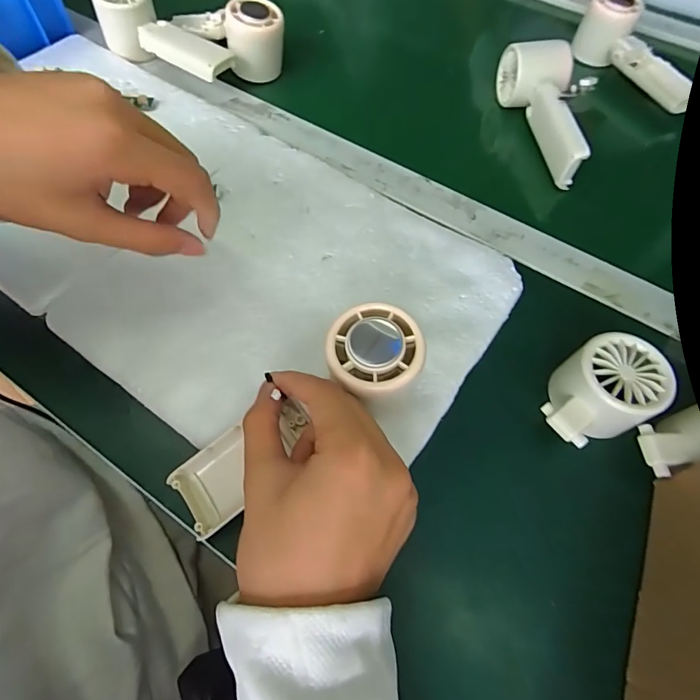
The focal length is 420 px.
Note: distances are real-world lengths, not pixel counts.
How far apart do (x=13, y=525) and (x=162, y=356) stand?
132 millimetres

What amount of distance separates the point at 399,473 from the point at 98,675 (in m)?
0.257

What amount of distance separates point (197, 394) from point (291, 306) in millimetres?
88

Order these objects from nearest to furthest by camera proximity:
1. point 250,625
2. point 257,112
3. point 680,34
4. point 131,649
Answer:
point 250,625, point 131,649, point 257,112, point 680,34

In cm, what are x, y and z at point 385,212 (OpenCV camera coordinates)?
(3.0, -11.5, 35.2)

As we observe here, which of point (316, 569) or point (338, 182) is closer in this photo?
point (316, 569)

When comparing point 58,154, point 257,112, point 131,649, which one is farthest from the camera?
point 257,112

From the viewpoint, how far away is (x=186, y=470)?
24.8cm

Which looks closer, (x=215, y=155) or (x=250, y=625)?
(x=250, y=625)

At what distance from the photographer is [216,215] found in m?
0.255

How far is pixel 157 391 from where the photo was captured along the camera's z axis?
276 millimetres

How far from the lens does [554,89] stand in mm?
382

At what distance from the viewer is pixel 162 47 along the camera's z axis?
0.408 m

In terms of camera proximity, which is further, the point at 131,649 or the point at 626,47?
the point at 626,47

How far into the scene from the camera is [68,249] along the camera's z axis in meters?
0.318

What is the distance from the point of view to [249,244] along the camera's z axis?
1.080 ft

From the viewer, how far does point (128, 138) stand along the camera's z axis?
0.652ft

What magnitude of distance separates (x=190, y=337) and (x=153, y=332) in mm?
28

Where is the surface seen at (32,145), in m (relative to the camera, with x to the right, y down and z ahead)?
(-0.141, -0.091, 0.187)

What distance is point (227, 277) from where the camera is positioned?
316 mm

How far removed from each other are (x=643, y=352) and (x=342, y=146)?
309 millimetres

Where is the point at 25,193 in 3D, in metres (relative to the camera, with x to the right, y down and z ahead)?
(-0.155, -0.075, 0.201)

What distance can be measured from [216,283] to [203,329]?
4.1cm
